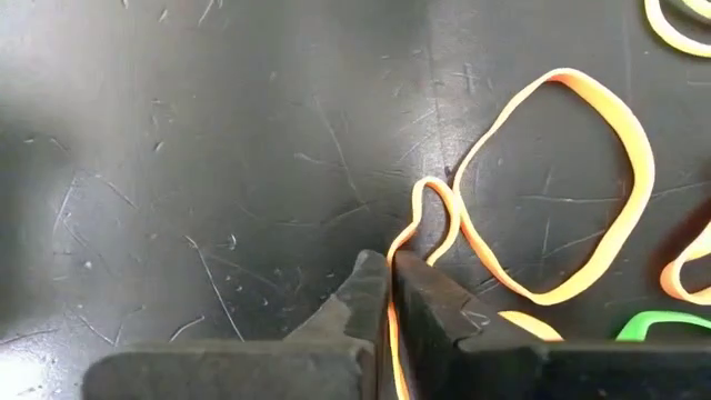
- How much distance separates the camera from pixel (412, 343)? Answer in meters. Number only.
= 0.082
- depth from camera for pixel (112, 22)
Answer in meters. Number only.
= 0.097
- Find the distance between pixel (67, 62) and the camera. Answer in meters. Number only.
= 0.098
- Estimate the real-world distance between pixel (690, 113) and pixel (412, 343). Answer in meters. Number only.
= 0.090
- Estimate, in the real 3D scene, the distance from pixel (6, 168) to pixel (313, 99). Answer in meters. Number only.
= 0.088
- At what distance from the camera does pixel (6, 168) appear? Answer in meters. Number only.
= 0.099
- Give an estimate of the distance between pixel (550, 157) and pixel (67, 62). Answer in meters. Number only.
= 0.132
